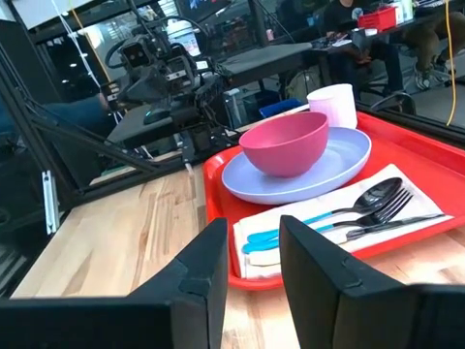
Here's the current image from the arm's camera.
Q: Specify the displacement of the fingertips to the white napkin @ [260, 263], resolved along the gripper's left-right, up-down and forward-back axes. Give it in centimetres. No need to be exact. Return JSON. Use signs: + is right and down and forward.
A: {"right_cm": 3, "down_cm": 16, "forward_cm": 20}
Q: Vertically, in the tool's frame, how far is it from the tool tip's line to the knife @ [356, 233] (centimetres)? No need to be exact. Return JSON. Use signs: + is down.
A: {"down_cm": 13}
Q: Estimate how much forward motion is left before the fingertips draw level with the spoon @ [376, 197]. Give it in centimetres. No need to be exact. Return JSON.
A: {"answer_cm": 26}
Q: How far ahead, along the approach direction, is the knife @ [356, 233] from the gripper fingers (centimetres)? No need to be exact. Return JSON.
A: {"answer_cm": 21}
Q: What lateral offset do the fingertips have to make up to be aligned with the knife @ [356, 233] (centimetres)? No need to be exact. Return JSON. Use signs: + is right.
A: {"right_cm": 14}
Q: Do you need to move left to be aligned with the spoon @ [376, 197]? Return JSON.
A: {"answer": false}
